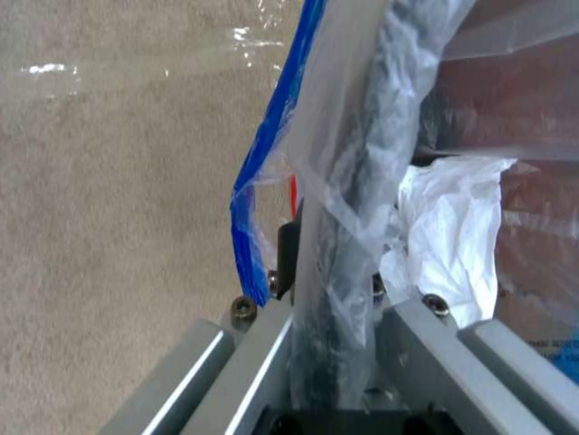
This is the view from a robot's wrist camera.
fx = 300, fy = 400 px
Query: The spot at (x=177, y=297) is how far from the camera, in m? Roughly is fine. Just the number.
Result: 0.41
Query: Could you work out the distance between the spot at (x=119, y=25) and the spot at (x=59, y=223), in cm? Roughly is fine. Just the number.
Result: 21
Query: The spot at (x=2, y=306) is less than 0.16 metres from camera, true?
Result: No
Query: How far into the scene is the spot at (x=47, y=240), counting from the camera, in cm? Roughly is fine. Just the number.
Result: 37
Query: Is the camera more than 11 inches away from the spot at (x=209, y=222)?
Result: Yes
